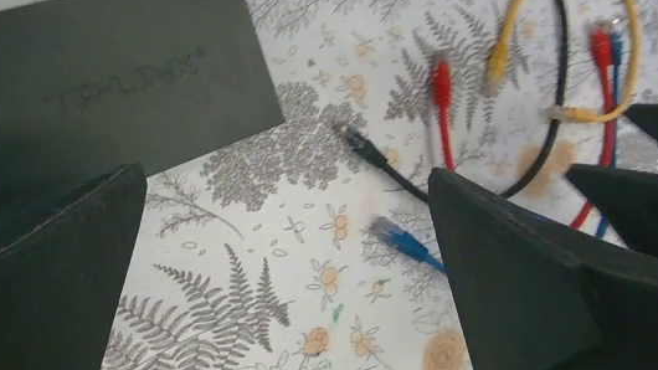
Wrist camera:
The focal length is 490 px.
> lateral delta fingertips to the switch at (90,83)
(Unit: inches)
3.9 inches to the left
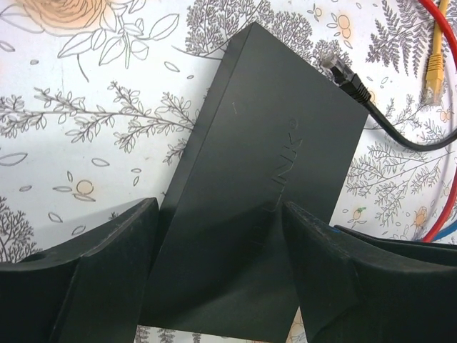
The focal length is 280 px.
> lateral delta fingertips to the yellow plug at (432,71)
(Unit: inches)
7.2 inches to the right
